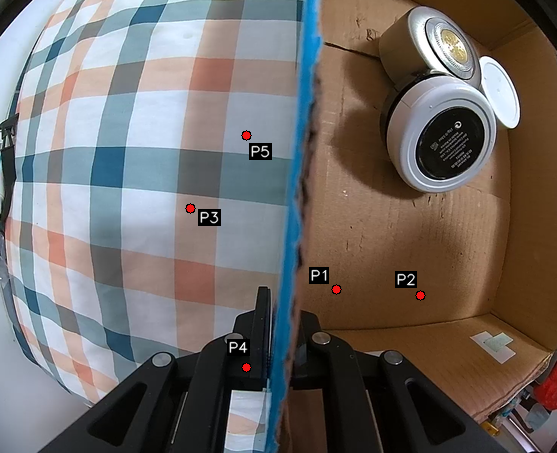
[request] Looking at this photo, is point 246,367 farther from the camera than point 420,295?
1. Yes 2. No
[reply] 2. No
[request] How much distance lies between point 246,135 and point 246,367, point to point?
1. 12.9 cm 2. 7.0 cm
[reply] 1. 12.9 cm
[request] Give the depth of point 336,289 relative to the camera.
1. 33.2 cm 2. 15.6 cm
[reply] 2. 15.6 cm
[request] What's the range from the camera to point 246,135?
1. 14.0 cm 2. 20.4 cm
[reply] 1. 14.0 cm
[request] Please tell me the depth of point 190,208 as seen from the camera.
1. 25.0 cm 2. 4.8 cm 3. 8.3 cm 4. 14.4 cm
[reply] 4. 14.4 cm
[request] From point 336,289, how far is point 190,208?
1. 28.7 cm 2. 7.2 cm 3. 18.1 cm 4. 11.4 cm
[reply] 4. 11.4 cm
